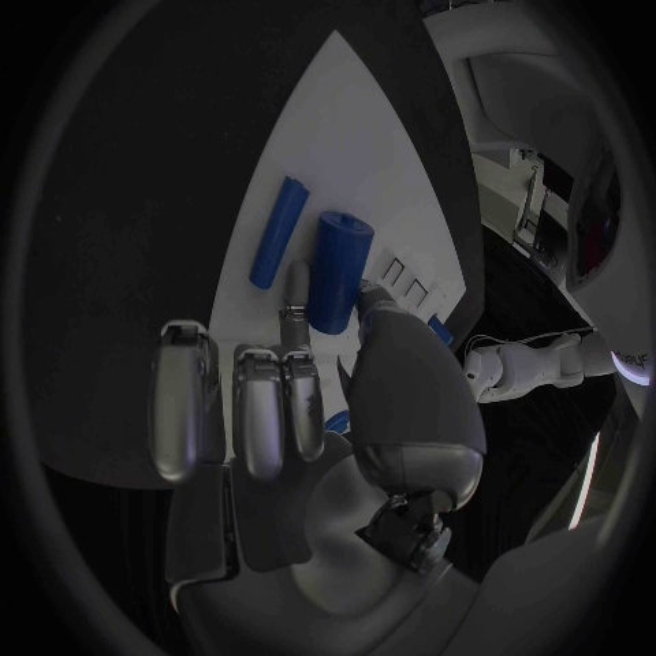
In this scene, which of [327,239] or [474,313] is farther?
[474,313]

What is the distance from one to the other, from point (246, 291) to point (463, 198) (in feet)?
0.812

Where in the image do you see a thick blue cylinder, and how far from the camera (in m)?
(339, 271), 0.104 m

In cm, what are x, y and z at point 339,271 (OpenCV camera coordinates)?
(1.0, -2.6, 10.4)

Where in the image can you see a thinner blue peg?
[279, 233]

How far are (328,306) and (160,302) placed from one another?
109 mm

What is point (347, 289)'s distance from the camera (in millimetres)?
110

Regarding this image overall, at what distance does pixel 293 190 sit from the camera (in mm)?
82

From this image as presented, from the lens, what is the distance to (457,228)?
185 millimetres

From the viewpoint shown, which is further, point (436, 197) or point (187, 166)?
point (436, 197)

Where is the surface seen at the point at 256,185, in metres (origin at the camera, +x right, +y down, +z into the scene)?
(-0.035, -0.061, 0.083)

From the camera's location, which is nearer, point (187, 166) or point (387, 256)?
point (187, 166)

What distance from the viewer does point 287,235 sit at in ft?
0.304

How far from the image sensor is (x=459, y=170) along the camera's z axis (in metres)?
0.137

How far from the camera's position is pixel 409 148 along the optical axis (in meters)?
0.107

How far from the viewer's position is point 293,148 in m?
0.081

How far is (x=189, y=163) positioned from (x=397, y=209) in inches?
5.71

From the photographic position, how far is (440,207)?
0.154 meters

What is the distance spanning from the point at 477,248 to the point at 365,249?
290 mm
